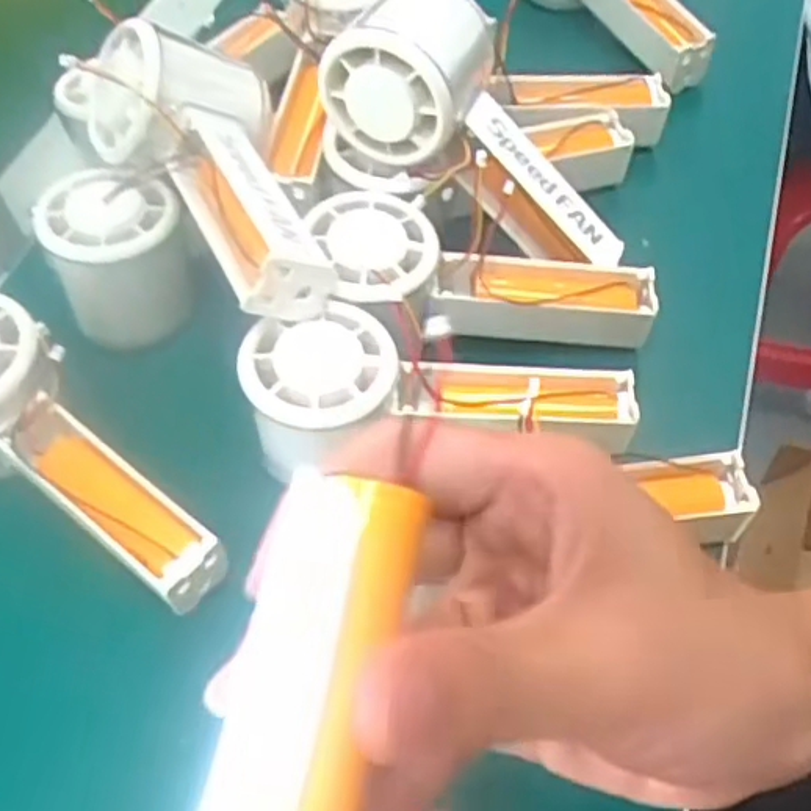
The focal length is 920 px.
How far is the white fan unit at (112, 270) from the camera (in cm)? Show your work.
Opposite edges: (112, 169), (112, 348)
Real size ≈ 7.8 cm
Size in pixels = 348 − 169 = 179 px
Distance = focal length × real size / size in pixels = 920 × 7.8 / 179 = 40.1 cm
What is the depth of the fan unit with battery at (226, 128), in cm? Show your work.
Opposite edges: (105, 41), (336, 289)
Real size ≈ 13.2 cm
Size in pixels = √((336 − 105)² + (289 − 41)²) = 339 px
Distance = focal length × real size / size in pixels = 920 × 13.2 / 339 = 35.8 cm
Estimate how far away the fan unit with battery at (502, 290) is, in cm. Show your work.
Opposite edges: (305, 221), (655, 318)
Real size ≈ 15.6 cm
Size in pixels = √((655 − 305)² + (318 − 221)²) = 363 px
Distance = focal length × real size / size in pixels = 920 × 15.6 / 363 = 39.5 cm
